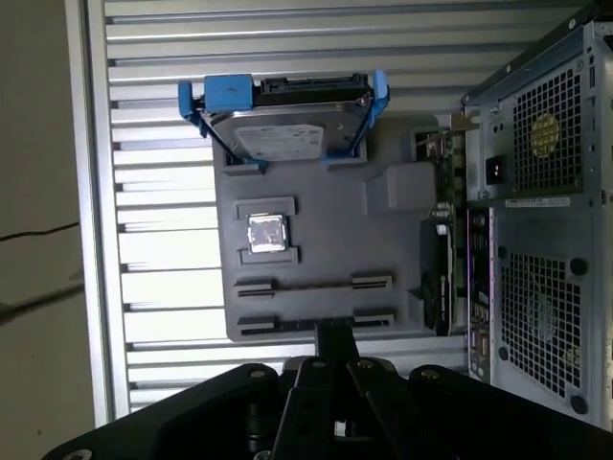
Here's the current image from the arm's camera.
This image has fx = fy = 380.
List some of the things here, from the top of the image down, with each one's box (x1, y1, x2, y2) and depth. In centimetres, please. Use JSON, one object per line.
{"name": "metal computer case", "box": [464, 7, 613, 428], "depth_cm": 27.2}
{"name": "hard drive", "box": [179, 71, 389, 168], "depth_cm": 22.5}
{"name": "gray plastic tray", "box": [214, 117, 437, 340], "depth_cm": 36.1}
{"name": "silver cpu chip", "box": [247, 215, 287, 253], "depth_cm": 34.8}

